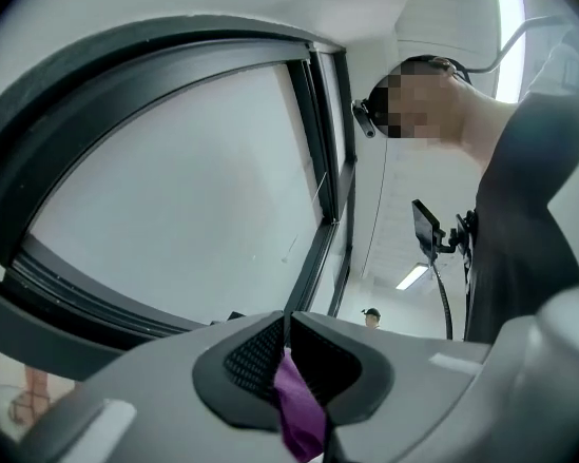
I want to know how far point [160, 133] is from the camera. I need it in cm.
17.4 centimeters.
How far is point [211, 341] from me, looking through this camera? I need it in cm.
6.3 centimeters.
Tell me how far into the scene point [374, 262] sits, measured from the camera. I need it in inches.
105.6 inches.
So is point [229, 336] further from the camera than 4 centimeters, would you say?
Yep.
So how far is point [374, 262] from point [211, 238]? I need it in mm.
2984 millimeters.
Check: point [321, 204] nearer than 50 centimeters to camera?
Nope.
